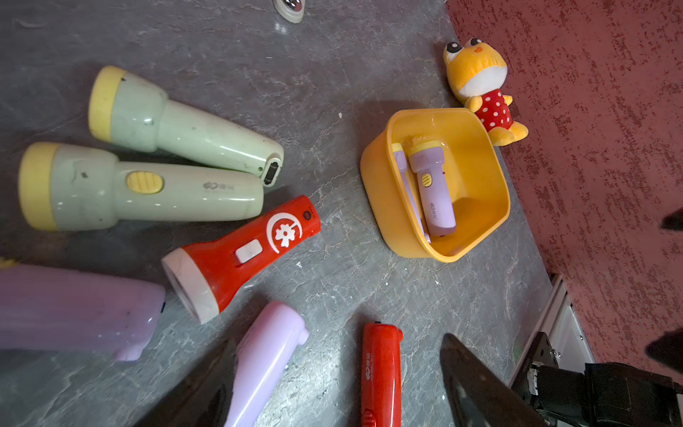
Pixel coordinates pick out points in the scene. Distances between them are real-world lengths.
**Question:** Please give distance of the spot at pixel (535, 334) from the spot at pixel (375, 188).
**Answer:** ~17.6 in

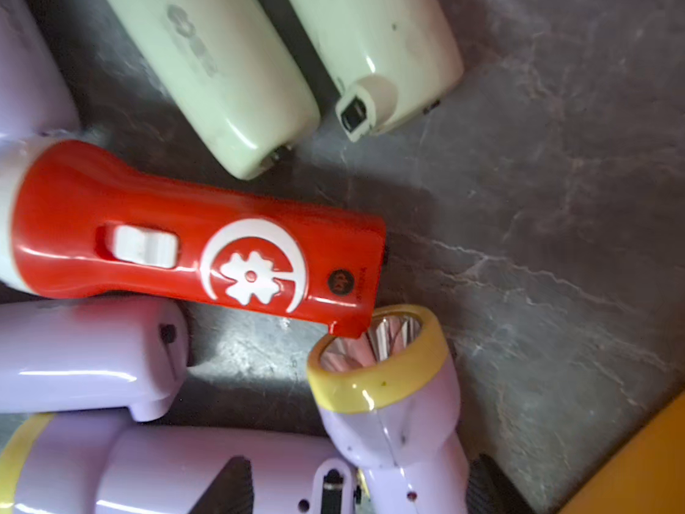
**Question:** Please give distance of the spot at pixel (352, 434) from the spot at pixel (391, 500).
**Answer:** ~1.1 in

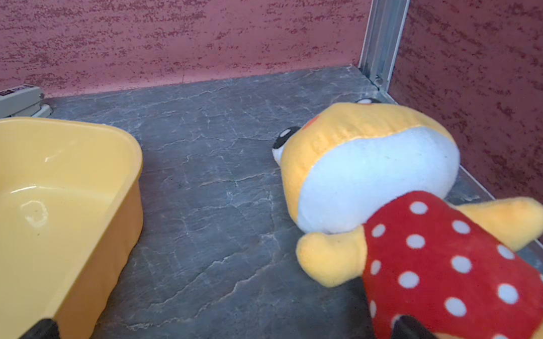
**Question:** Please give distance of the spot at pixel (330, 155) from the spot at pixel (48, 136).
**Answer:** ~8.6 in

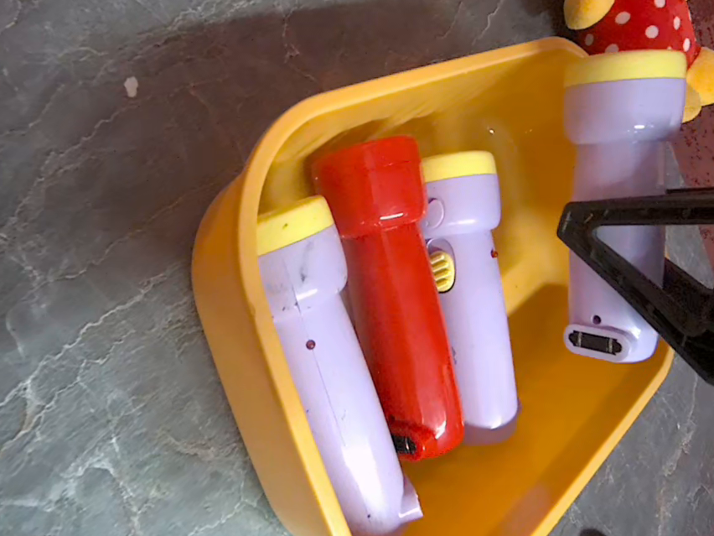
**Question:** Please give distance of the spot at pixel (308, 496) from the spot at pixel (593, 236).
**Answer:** ~5.9 in

